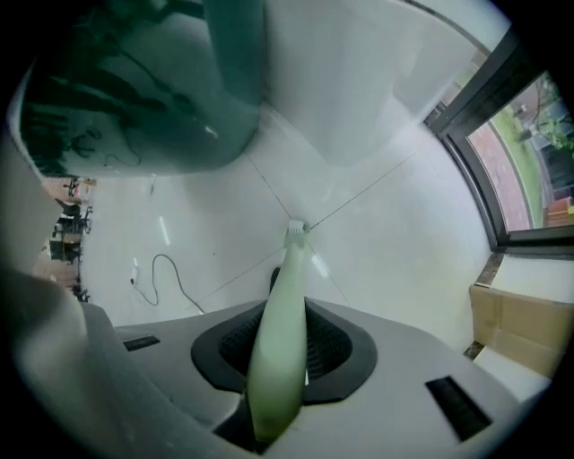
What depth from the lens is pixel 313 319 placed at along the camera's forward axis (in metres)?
0.081

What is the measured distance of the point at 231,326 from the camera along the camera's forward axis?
0.203ft

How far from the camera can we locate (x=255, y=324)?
78 millimetres
